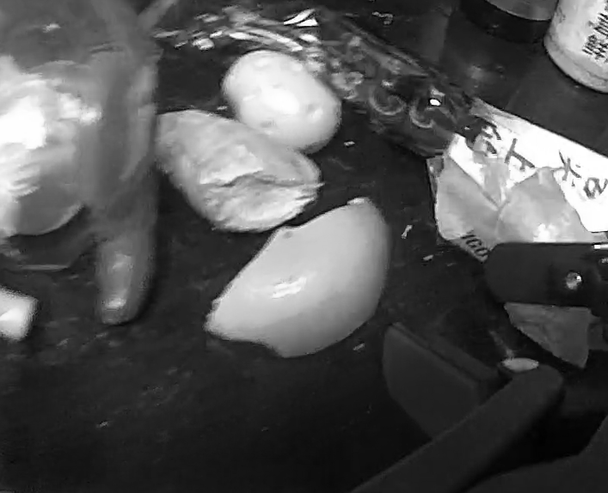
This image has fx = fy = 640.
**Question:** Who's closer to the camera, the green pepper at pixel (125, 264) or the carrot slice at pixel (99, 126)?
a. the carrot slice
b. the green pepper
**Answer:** a. the carrot slice

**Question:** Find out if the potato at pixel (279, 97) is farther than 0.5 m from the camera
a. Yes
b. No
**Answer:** b. No

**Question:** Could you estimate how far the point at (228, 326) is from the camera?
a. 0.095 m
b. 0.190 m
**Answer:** b. 0.190 m

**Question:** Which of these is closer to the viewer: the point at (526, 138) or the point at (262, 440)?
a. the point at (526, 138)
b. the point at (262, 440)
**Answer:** b. the point at (262, 440)

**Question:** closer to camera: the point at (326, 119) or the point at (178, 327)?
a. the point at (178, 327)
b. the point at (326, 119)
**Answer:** a. the point at (178, 327)

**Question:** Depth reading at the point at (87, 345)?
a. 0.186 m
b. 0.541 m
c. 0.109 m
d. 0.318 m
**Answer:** a. 0.186 m

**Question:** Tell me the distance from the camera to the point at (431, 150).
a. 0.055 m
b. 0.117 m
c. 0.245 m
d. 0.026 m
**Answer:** c. 0.245 m

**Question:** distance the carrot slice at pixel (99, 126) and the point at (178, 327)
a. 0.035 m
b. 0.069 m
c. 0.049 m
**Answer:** b. 0.069 m

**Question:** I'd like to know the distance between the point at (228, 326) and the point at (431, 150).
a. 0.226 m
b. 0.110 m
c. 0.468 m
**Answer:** b. 0.110 m

